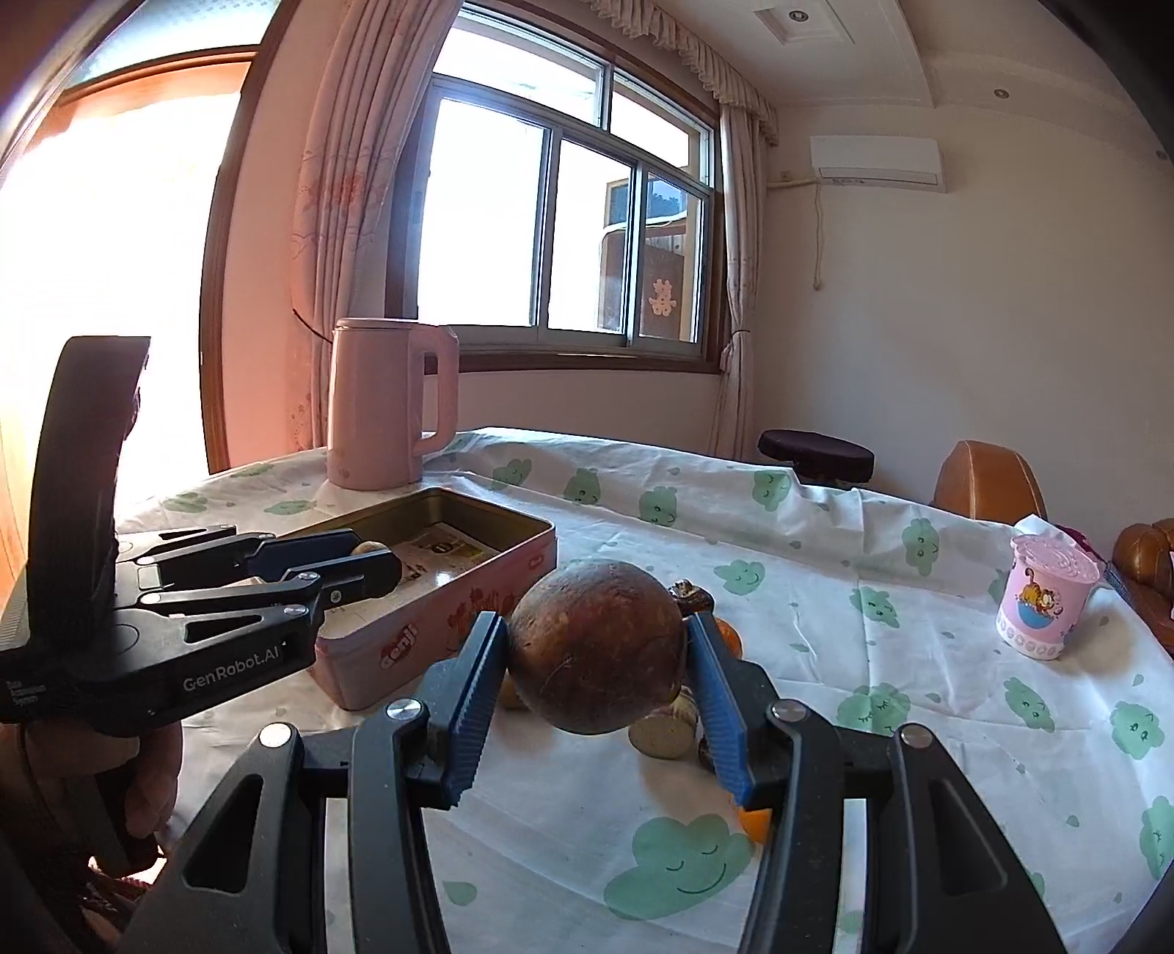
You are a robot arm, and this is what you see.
Determine the physical width of the large round brown fruit.
Answer:
Around 47 mm
